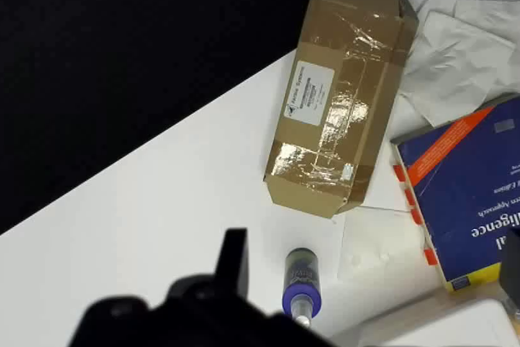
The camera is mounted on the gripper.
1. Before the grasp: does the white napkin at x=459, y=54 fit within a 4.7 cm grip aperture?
No.
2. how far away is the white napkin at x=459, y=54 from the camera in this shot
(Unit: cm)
64.6 cm or so.
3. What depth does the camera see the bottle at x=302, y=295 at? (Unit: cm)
Somewhere near 59.1 cm.
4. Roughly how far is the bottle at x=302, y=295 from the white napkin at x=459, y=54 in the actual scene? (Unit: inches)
Roughly 15.3 in in a straight line.
